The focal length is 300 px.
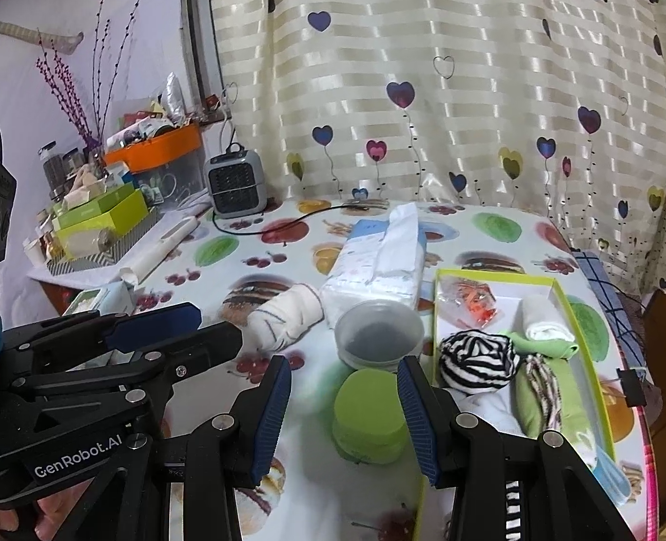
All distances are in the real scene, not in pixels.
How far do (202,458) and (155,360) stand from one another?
5.1cm

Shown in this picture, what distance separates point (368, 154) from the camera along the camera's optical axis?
63.0cm

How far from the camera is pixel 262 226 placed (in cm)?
54.5

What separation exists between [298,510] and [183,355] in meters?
0.148

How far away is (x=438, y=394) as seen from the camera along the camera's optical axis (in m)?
0.091

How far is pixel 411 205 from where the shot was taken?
1.122 feet

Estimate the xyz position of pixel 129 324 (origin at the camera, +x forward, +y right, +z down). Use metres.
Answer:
(0.130, -0.108, 0.027)

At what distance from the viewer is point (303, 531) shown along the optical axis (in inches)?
5.80

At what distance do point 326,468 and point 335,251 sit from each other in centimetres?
30.7

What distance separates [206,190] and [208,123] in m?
0.205

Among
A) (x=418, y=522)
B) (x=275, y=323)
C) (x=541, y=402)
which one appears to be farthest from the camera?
(x=275, y=323)

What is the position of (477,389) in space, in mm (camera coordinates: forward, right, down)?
(190, 106, 86)

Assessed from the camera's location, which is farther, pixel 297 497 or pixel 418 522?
pixel 297 497

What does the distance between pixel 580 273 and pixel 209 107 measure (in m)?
0.962

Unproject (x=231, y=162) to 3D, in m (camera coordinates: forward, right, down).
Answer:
(0.530, -0.196, -0.209)

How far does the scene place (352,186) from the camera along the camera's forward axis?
0.671 meters

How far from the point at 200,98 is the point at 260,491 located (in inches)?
36.31

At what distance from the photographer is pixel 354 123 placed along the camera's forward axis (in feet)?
1.968

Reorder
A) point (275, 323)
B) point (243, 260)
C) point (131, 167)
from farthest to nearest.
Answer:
point (131, 167), point (243, 260), point (275, 323)

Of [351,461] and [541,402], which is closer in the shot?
[541,402]

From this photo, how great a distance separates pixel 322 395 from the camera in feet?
0.805

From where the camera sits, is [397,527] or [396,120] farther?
[396,120]

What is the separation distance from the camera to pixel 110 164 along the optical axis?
25.67 inches
